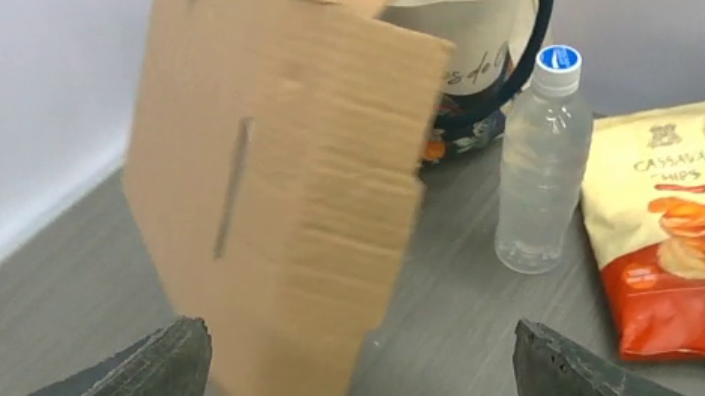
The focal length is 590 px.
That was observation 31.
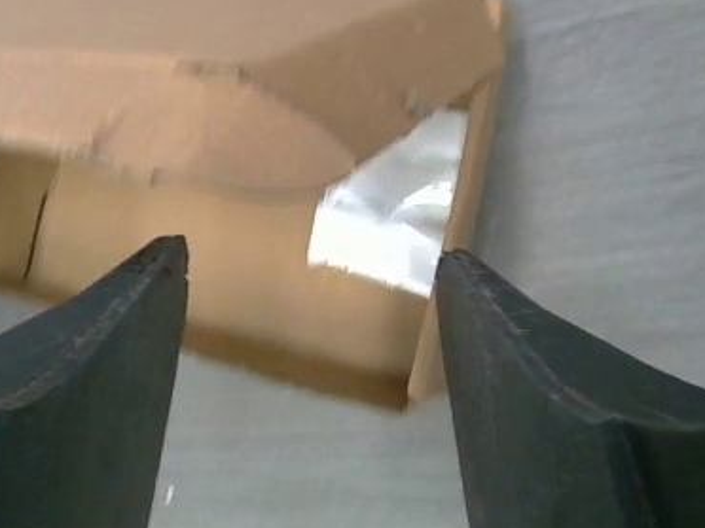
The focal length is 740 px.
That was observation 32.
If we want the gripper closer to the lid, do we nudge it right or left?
left
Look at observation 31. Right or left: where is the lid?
right
